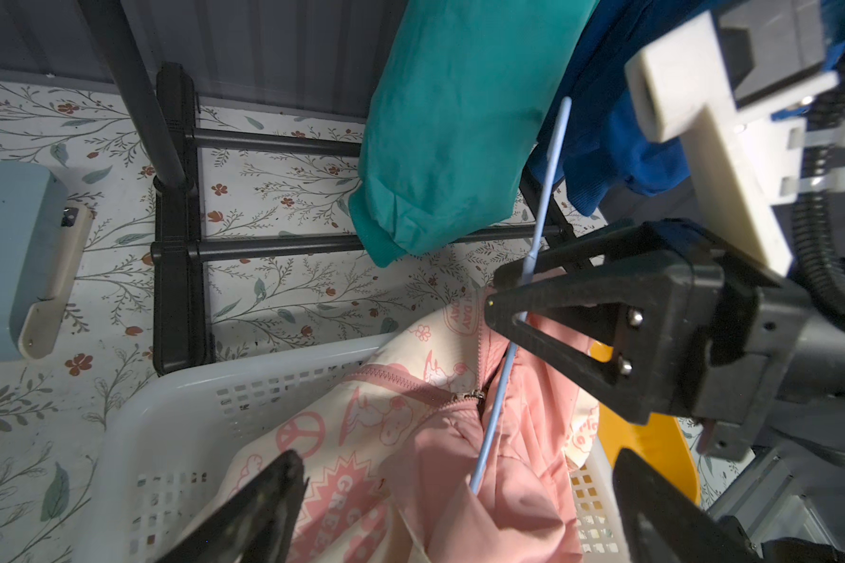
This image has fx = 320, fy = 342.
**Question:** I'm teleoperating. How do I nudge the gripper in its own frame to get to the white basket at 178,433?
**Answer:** 0.182 m to the left, 0.088 m down, 0.083 m forward

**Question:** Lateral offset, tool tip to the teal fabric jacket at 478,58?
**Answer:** 0.011 m to the right

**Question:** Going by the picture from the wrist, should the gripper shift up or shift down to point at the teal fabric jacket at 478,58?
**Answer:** Up

